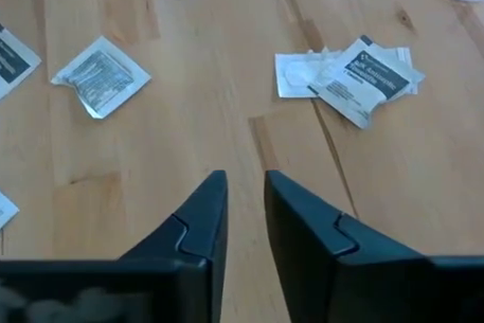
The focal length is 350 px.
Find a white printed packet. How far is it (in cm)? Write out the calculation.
Position in the image: (102, 73)
Edges: (80, 99), (125, 54)
Apparent size = √((125 − 80)² + (99 − 54)²) = 64 px
Real size ≈ 4.5 cm
Distance = focal length × real size ÷ apparent size = 350 × 4.5 ÷ 64 = 24.6 cm
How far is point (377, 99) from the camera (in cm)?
21.6
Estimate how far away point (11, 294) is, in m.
0.033
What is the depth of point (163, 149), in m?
0.222
